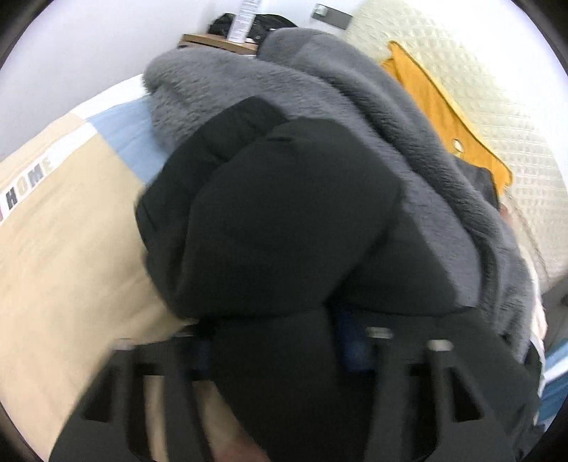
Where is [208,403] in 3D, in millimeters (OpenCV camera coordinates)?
(-34, 79, 75)

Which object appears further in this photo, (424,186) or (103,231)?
(424,186)

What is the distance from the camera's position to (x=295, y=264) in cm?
6.9

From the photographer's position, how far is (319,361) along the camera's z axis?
0.201 ft

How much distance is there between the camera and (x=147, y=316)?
0.086m

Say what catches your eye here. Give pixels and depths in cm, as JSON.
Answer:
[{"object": "fluffy grey plush garment", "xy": [319, 99], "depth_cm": 15.2}]

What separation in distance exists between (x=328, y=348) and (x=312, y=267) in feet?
0.092

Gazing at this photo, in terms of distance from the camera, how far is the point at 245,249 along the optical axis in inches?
2.67

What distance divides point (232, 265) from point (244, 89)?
128mm

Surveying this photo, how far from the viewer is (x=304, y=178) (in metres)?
0.070

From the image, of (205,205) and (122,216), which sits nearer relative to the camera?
(205,205)

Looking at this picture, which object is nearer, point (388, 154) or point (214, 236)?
point (214, 236)

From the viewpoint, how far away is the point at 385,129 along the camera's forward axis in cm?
17.2

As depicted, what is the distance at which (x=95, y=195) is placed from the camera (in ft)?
0.329

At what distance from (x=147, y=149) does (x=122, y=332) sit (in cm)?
12.8

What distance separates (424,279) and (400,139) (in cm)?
15.3

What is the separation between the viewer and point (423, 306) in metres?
0.075

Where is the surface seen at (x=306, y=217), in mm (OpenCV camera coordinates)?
(8, -5, 69)
